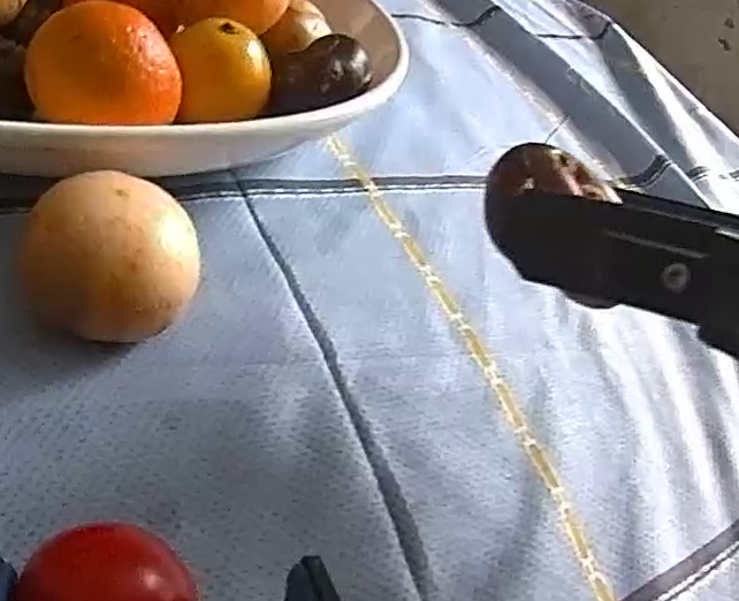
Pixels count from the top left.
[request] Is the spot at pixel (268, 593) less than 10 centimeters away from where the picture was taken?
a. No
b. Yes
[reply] a
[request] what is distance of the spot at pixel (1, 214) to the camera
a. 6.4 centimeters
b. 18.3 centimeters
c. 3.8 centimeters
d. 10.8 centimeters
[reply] b
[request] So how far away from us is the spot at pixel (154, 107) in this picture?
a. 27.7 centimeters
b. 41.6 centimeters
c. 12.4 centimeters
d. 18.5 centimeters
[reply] d
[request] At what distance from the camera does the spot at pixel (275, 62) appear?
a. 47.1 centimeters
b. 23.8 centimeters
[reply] b
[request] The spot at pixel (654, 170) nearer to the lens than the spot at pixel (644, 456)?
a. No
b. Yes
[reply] a
